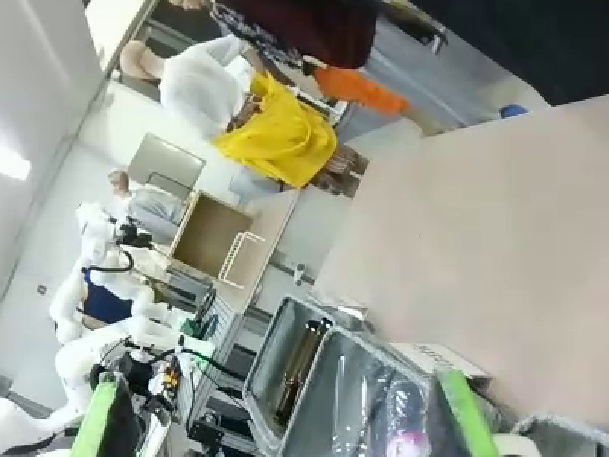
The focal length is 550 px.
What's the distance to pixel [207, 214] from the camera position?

265.7 centimeters

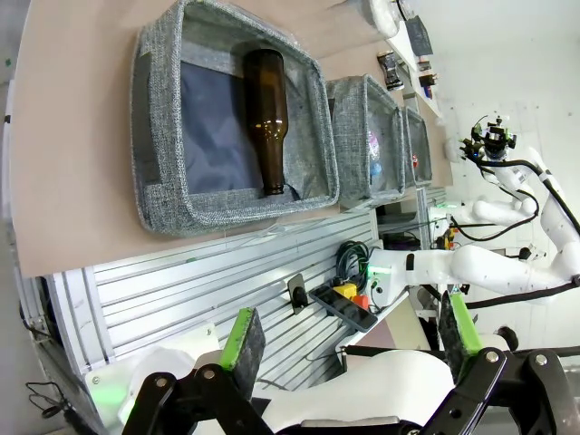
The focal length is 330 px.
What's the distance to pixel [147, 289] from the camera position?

44.2 centimeters

